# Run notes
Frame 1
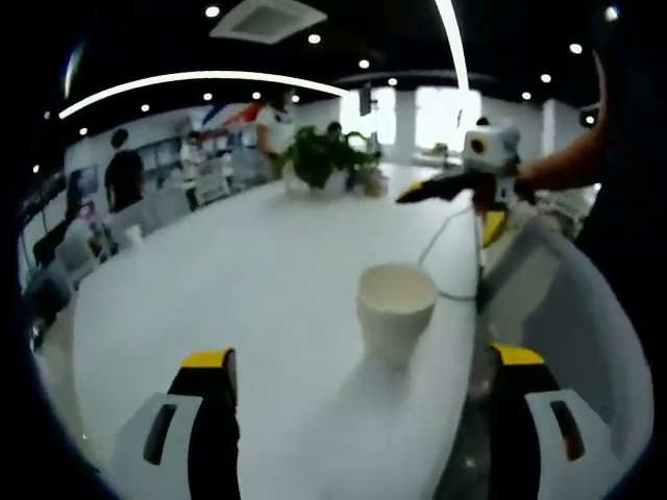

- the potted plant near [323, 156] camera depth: 75.6 centimetres
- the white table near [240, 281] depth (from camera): 39.7 centimetres
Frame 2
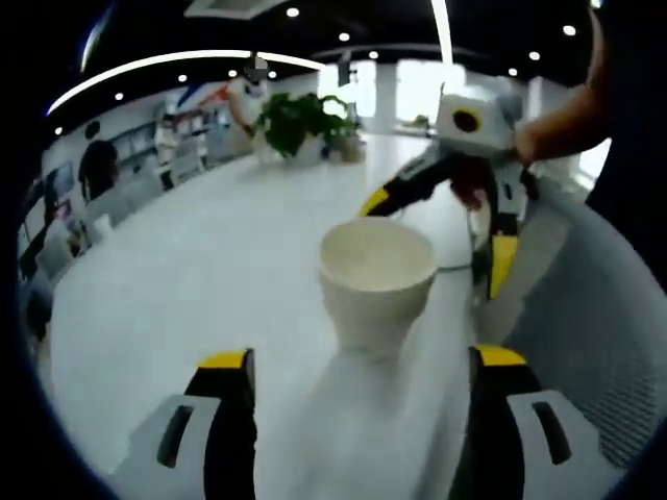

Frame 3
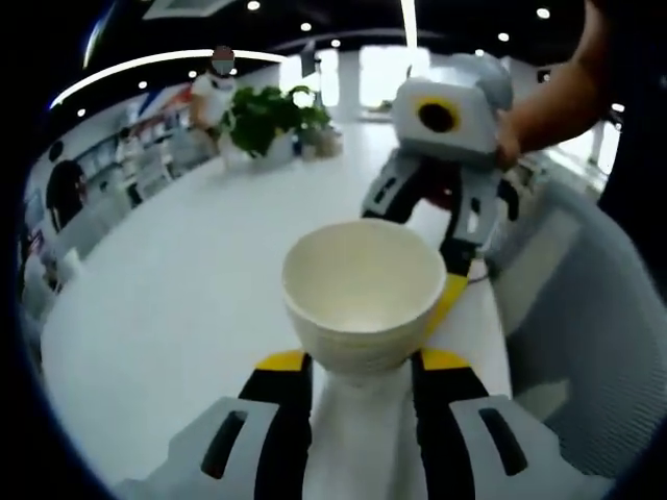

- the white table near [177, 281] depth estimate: 27.0 centimetres
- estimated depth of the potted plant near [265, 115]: 52.1 centimetres
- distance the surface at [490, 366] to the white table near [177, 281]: 44.2 centimetres
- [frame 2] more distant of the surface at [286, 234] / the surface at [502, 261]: the surface at [286, 234]
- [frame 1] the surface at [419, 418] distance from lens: 17.9 centimetres
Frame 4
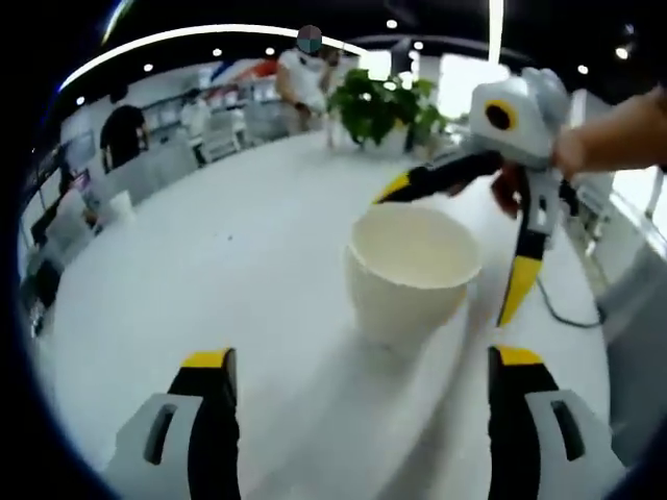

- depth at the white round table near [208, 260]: 27.8 centimetres
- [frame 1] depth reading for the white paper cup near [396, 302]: 17.5 centimetres
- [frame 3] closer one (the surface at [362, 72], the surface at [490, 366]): the surface at [490, 366]
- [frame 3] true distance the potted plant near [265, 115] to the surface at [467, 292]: 67.9 centimetres
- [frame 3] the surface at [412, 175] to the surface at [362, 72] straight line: 515.5 centimetres
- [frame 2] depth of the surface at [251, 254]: 32.7 centimetres
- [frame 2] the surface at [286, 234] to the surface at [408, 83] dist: 510.8 centimetres
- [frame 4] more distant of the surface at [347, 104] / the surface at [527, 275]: the surface at [347, 104]
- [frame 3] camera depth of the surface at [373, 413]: 15.3 centimetres
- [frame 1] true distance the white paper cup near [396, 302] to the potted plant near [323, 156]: 72.6 centimetres
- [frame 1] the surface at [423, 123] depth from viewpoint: 417.8 centimetres
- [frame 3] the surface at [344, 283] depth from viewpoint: 13.0 centimetres
